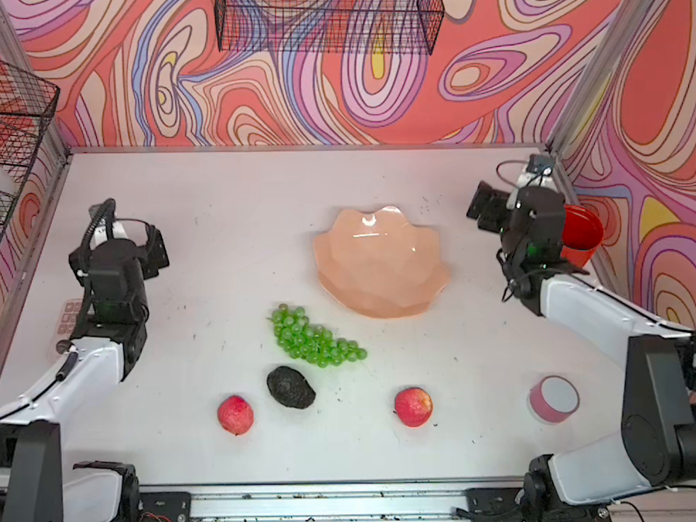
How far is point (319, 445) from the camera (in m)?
0.834
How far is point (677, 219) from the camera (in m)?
0.895
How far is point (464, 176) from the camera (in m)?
1.202
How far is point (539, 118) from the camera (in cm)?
123.9
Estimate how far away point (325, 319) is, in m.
0.957
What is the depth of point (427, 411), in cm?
80.8
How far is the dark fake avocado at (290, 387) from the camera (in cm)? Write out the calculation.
Actual size ≈ 8.1 cm
Edges: (272, 369), (308, 405)
Size in the image = √((308 − 272)² + (405 − 369)²) = 51 px
Focal length ≈ 520 px
Depth = focal length × actual size / size in the image = 520 × 8.1 / 51 = 82.6 cm
